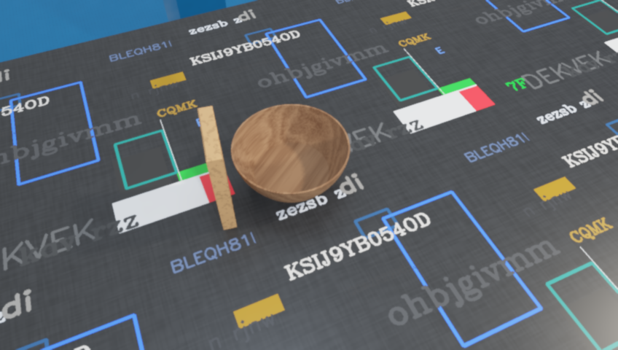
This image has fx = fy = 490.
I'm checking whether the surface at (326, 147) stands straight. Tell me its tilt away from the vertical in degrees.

approximately 32 degrees

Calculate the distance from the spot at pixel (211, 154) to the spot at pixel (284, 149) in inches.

approximately 4.3 inches

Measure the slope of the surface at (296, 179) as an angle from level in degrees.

approximately 0 degrees

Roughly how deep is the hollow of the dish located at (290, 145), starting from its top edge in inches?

approximately 1.2 inches

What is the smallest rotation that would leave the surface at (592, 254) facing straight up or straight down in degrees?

approximately 0 degrees

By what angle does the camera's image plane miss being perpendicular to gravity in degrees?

approximately 38 degrees

